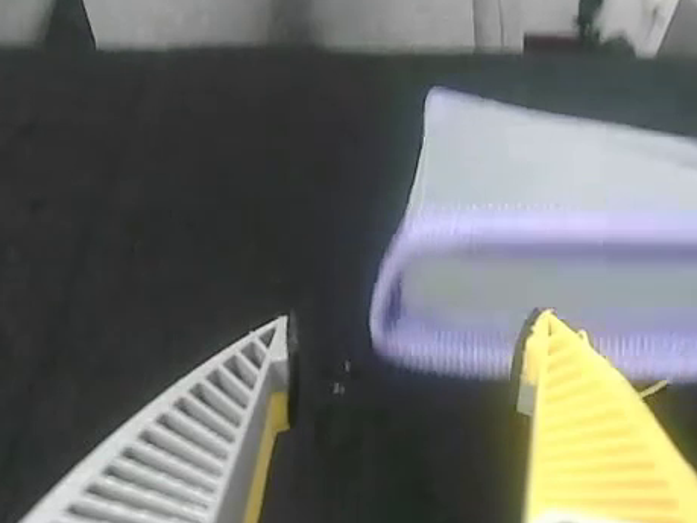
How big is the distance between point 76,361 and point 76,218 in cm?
7.1

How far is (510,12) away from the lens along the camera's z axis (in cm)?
56.9

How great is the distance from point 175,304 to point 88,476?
0.184 m

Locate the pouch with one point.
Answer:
(630, 280)

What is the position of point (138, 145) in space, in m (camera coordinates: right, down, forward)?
(-0.096, -0.053, 0.317)

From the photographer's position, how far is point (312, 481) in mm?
222

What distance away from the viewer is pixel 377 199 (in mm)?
301

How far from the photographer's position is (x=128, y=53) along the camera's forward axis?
34.7 centimetres

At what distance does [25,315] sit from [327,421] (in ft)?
0.396

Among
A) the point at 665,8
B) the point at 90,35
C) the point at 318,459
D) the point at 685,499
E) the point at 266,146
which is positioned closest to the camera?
the point at 685,499

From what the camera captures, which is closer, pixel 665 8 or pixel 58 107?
pixel 58 107

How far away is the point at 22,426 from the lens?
23.3 cm

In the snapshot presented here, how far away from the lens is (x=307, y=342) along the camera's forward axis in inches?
10.15

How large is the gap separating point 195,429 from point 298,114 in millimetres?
249

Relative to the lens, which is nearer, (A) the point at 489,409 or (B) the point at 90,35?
(A) the point at 489,409

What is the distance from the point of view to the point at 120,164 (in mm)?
310

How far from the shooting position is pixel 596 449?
101 mm

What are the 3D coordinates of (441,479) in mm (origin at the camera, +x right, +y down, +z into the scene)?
(29, 69, 223)
